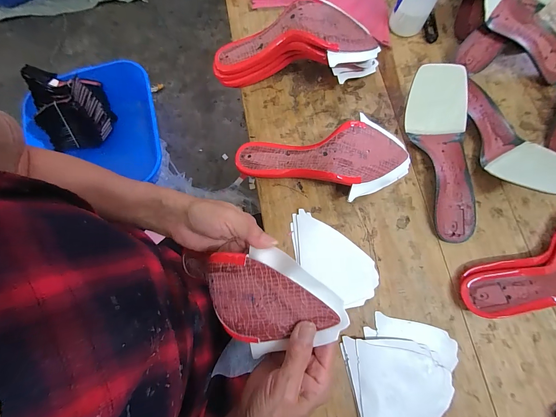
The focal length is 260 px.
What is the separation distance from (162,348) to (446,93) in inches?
18.30

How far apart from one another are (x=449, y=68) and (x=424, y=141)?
0.099 metres

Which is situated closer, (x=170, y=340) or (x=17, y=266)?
(x=17, y=266)

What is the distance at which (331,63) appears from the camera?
36.6 cm

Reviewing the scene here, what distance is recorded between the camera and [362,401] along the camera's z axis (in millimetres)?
311

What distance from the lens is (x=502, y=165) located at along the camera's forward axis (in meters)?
0.369

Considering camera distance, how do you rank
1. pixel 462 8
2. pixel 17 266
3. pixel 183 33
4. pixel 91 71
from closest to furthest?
pixel 17 266
pixel 462 8
pixel 91 71
pixel 183 33

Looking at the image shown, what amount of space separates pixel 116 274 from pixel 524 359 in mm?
484

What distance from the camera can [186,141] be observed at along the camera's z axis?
1.164m

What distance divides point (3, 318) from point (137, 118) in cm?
126.8

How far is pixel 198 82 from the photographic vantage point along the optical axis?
1218 mm

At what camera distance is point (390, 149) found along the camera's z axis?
370 millimetres

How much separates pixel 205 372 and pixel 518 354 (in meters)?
0.416

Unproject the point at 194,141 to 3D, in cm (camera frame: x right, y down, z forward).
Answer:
(-38.0, -30.7, 116.4)

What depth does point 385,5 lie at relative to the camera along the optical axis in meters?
0.470

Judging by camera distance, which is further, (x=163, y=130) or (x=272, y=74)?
(x=163, y=130)

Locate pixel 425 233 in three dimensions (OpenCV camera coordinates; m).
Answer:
(0.212, 0.036, 0.368)

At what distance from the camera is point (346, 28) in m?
0.378

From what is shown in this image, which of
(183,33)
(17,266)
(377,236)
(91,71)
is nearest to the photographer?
(17,266)

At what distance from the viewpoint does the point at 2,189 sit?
0.179m

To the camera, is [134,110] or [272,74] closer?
[272,74]

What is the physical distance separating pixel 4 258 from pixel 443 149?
1.617 ft

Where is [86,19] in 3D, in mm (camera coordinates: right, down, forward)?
(-992, -982, 1329)
